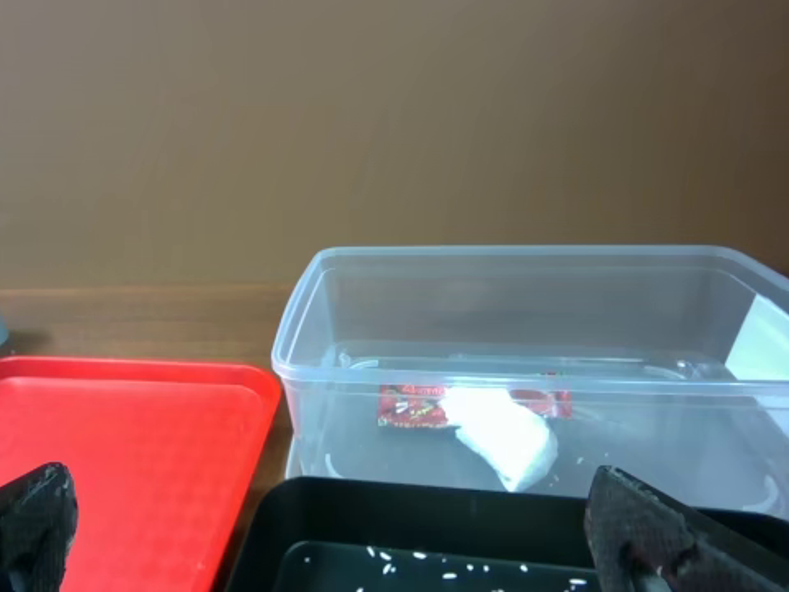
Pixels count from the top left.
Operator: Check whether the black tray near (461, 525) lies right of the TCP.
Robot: Yes
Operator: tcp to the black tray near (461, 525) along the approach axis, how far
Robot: 13.7 centimetres
